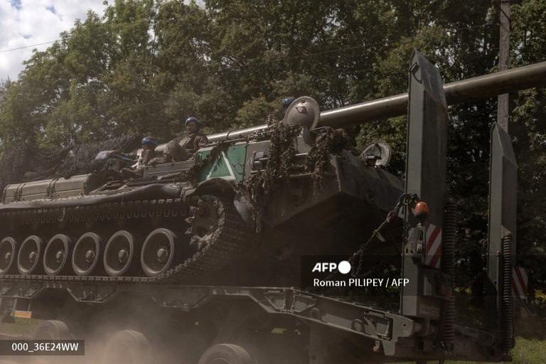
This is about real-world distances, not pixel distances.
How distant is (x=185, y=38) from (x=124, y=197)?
56.2 ft

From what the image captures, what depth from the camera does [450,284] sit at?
6844 millimetres

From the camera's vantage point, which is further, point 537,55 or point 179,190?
point 537,55

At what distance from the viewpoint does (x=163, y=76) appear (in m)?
27.1

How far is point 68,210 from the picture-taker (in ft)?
36.5

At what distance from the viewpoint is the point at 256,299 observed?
7.79 m

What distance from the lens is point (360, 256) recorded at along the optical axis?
26.5ft

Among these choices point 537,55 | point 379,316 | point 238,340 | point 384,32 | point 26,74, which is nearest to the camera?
point 379,316

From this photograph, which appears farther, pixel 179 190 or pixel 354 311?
pixel 179 190

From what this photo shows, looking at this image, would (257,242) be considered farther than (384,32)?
No

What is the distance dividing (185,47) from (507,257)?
2012 cm

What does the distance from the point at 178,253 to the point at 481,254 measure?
10716 millimetres

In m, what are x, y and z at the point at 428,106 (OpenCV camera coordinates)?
(1.63, -0.79, 6.90)

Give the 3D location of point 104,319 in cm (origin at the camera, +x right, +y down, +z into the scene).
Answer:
(-269, 219, 1045)

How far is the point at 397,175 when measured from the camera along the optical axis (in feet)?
56.4

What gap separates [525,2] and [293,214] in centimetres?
1225

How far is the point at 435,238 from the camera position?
269 inches

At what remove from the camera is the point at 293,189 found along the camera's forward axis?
8.37 meters

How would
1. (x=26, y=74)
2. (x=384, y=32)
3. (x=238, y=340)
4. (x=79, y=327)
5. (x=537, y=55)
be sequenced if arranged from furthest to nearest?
(x=26, y=74) > (x=384, y=32) > (x=537, y=55) > (x=79, y=327) > (x=238, y=340)

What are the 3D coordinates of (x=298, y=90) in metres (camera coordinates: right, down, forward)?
(0.84, -2.94, 21.17)

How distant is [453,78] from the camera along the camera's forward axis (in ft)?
62.0

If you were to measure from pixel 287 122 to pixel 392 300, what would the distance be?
3.38 meters

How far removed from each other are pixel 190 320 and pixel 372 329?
11.2ft
